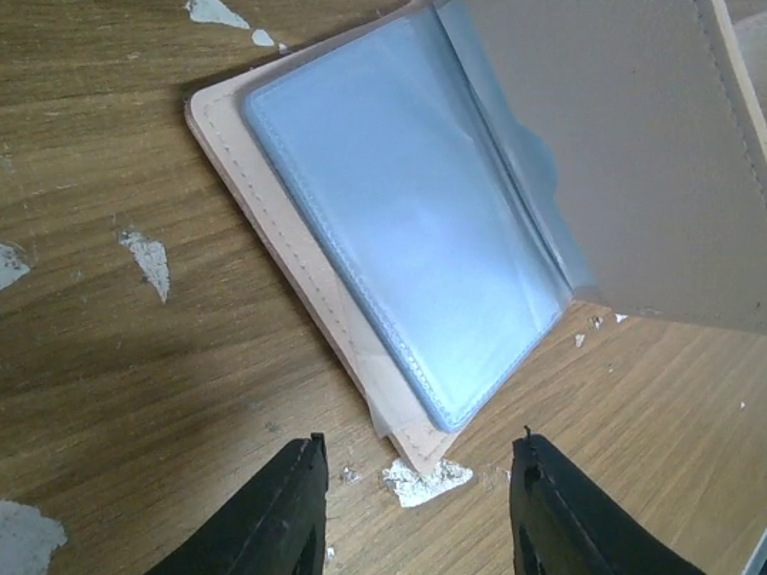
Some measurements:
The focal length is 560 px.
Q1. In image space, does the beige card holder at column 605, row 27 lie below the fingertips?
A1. no

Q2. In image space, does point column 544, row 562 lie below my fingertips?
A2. yes

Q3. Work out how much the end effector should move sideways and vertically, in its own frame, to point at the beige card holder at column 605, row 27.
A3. right: 40 mm, up: 68 mm

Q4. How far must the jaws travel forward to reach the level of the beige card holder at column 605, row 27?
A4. 57 mm

